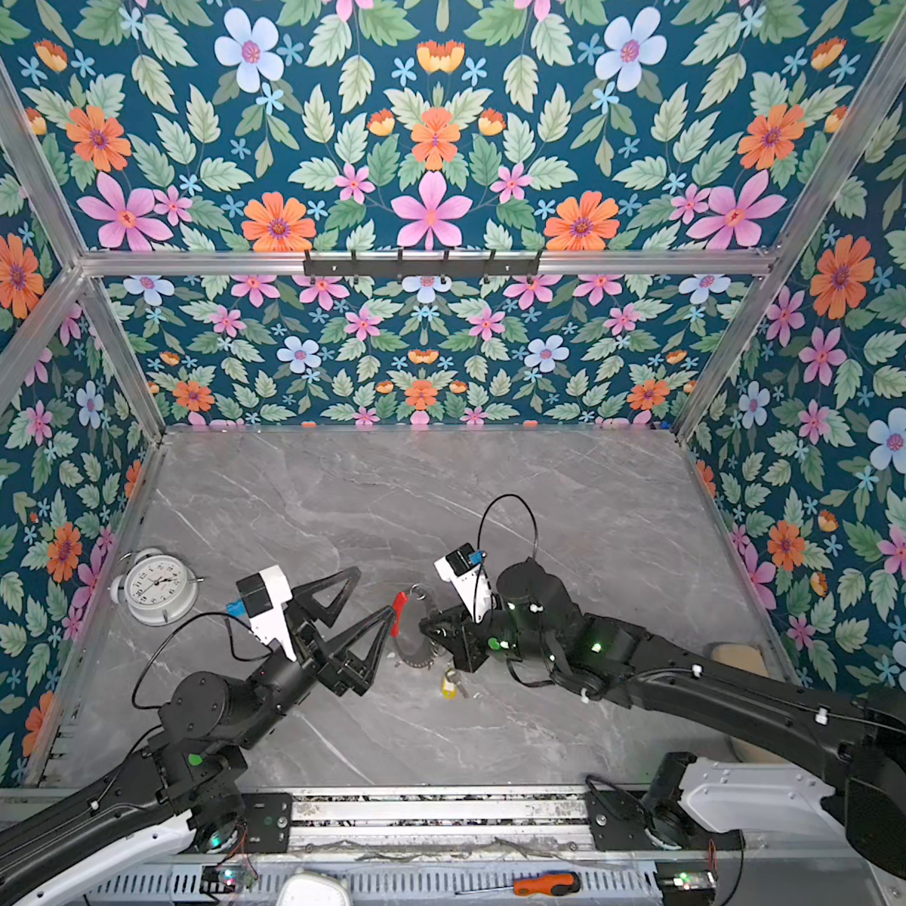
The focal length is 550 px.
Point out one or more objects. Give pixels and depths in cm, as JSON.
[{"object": "black hook rail", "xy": [354, 267], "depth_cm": 94.0}, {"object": "aluminium base rail", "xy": [519, 819], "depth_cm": 76.7}, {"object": "white round alarm clock", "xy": [157, 587], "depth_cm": 94.5}]
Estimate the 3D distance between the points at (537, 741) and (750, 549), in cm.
58.1
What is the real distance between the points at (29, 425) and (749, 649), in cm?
119.6
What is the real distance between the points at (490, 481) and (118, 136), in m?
0.855
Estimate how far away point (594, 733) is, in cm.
83.5
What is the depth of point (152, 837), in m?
0.601
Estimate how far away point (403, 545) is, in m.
1.044
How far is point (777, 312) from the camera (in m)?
0.980
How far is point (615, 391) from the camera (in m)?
1.201
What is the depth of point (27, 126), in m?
0.794
